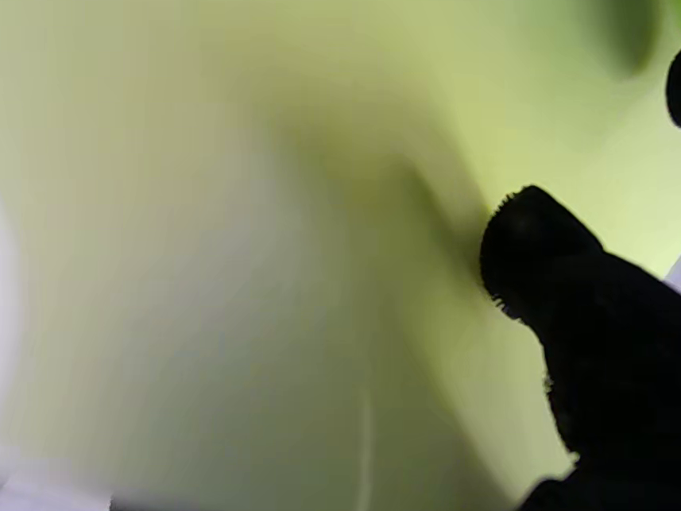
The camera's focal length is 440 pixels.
Question: Looking at this photo, is point column 586, row 271 or point column 405, row 369 farther from where the picture was taken?
Answer: point column 405, row 369

Question: From point column 405, row 369, how far is point column 586, row 271?
Answer: approximately 4.1cm

Question: Compared with point column 656, row 300, is point column 284, row 285 closer to the camera? (yes/no)
Answer: no

Question: Find the depth of point column 293, row 245.
Answer: approximately 7.9cm

Question: Tell me how far it is between point column 284, row 285 and point column 360, row 301.
Answer: approximately 1.6cm

Question: Give me the depth of point column 360, row 301.
Answer: approximately 8.5cm

